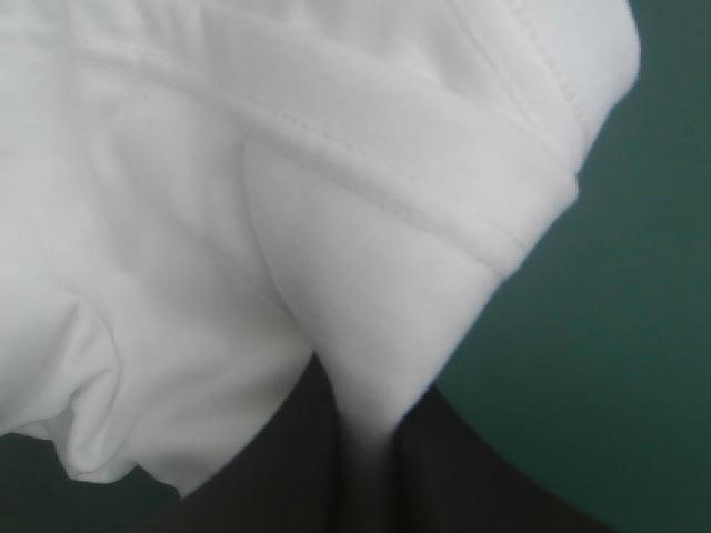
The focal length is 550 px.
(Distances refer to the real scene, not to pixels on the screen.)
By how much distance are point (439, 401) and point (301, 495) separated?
0.034 metres

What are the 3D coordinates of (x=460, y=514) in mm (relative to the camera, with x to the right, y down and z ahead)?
(12, 31, 62)

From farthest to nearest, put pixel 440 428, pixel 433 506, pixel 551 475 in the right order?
1. pixel 551 475
2. pixel 440 428
3. pixel 433 506

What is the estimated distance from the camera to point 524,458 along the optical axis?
20.5 centimetres

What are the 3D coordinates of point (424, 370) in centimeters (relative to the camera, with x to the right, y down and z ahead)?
(1.3, 2.5, 10.4)

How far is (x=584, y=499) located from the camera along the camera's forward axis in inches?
8.15

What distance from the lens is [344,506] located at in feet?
0.331

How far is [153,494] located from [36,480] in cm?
4.4

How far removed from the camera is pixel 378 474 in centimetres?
9.9

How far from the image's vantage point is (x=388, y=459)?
0.097 meters

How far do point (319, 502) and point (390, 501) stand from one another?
0.137 ft

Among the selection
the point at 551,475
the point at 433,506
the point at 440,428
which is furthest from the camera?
the point at 551,475

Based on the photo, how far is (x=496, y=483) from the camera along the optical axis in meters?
0.069

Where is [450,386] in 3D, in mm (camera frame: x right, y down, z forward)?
(35, 53, 199)

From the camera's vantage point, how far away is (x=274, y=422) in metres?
0.087

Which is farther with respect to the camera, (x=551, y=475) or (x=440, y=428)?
(x=551, y=475)

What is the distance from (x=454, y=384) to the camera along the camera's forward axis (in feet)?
0.653

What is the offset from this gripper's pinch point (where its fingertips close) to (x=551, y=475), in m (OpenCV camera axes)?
(0.072, 0.055, 0.083)

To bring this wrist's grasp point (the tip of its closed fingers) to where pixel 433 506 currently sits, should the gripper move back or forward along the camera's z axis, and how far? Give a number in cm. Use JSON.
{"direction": "back", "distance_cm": 5.9}

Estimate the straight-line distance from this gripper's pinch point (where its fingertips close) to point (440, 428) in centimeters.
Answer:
4.0

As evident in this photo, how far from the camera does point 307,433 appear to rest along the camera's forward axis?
0.083m

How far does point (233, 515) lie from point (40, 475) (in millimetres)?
187

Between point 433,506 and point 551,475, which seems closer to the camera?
point 433,506

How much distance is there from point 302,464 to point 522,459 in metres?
0.157

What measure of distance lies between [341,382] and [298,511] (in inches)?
1.32
